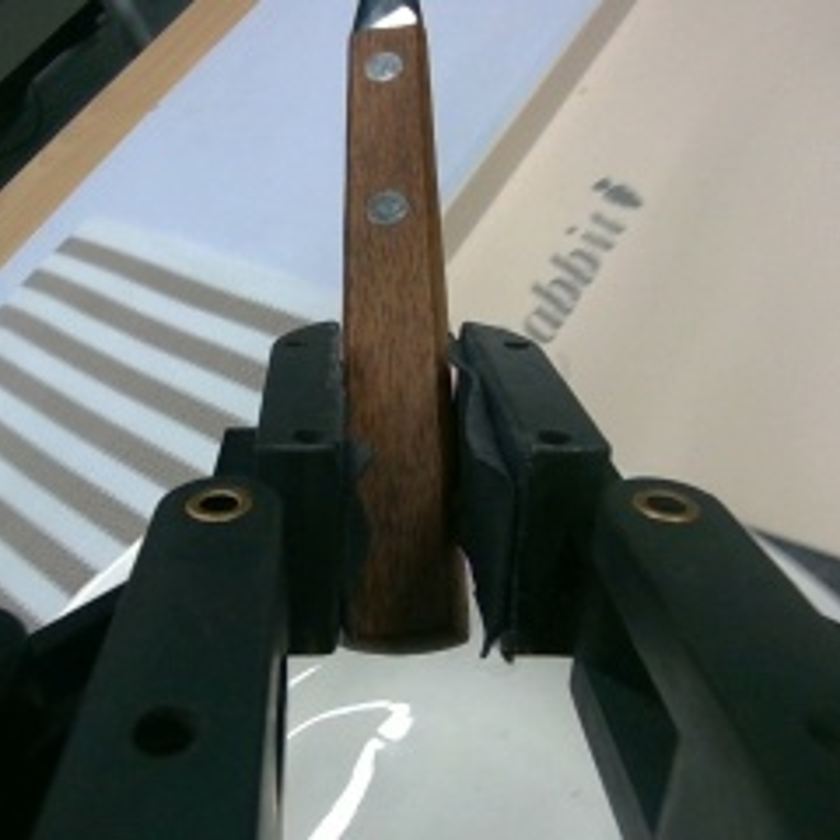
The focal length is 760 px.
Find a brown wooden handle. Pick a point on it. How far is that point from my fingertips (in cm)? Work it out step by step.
Where the fingertips would meet: at (417, 433), depth ≈ 11.2 cm
Brown wooden handle: at (407, 596), depth ≈ 9.2 cm
Ahead = object depth − fingertip depth = 9.2 − 11.2 = -2.0 cm
Right of the fingertips ≈ -0.3 cm
Down from the fingertips ≈ 1.9 cm
Total distance = √(ahead² + right² + down²) = √((-2.0)² + (-0.3)² + 1.9²) = 2.8 cm
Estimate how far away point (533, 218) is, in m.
0.27
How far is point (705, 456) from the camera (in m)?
0.20
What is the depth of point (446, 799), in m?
0.17
